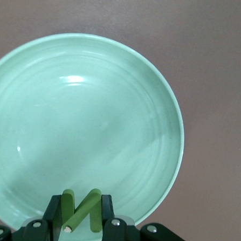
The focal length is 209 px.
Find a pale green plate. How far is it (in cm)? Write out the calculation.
Position in the image: (30, 135)
Edge pixels: (68, 33), (75, 200)
Size in pixels = √((75 - 68)² + (200 - 33)²) = 167 px
Actual size ≈ 16.3 cm
Depth = focal length × actual size / size in pixels = 209 × 16.3 / 167 = 20.4 cm
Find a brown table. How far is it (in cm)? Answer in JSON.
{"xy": [223, 64], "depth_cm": 20.5}
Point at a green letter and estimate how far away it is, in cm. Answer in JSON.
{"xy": [81, 210], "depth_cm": 15.2}
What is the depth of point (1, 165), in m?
0.20
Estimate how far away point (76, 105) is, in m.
0.20
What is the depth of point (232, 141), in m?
0.23
